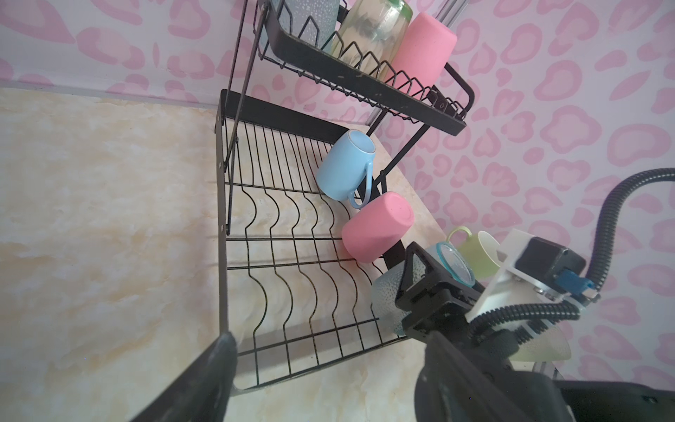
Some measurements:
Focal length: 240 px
distance camera to the teal tumbler at (387, 292) (mm): 307
required lateral move for the teal tumbler at (387, 292): right
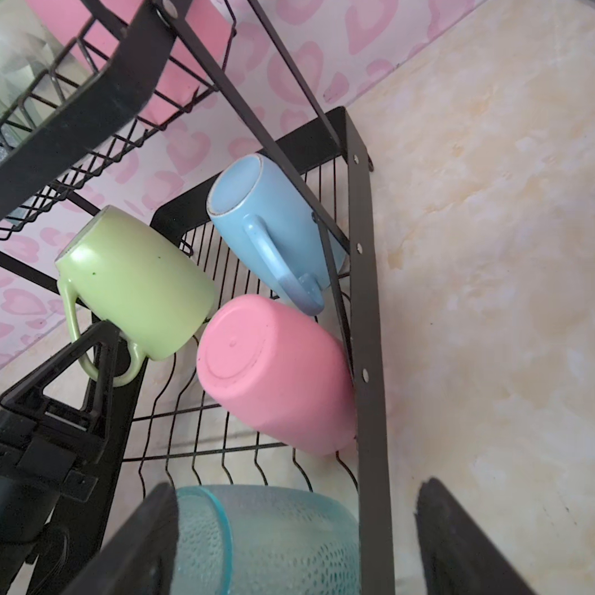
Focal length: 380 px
distance camera to the pink tumbler at (276, 374) (mm): 198
required lateral move for the pale green mug: left
